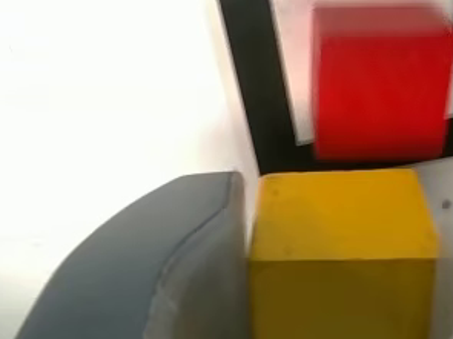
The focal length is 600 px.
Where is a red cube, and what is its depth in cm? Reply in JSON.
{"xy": [384, 55], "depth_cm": 17.5}
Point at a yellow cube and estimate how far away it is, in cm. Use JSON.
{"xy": [343, 283], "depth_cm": 11.6}
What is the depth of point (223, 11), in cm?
20.8
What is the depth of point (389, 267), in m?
0.113
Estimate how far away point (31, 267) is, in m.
0.274
